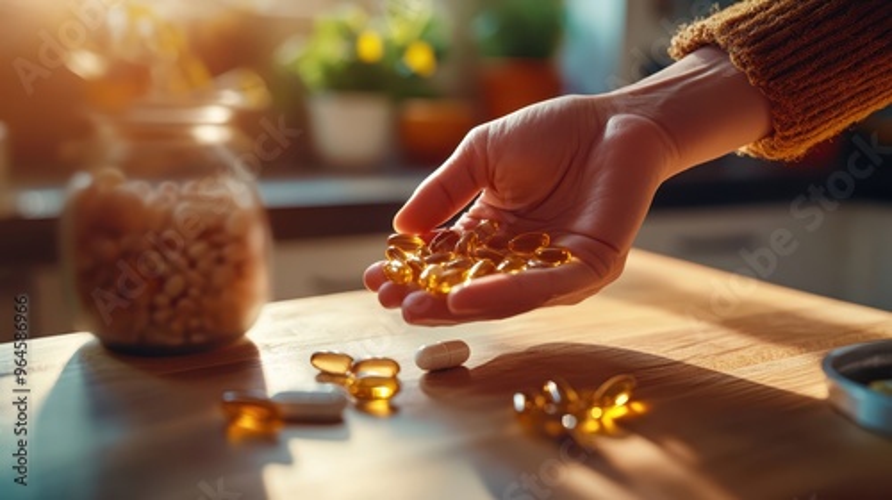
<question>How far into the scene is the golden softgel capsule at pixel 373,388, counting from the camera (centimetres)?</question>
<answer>41.3 cm.</answer>
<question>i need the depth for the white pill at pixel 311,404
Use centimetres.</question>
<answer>39.6 cm.</answer>
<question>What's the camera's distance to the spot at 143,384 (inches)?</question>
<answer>16.6 in.</answer>
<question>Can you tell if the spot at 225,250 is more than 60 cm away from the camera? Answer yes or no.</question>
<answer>No.</answer>
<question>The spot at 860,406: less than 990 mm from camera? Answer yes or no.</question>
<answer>Yes.</answer>
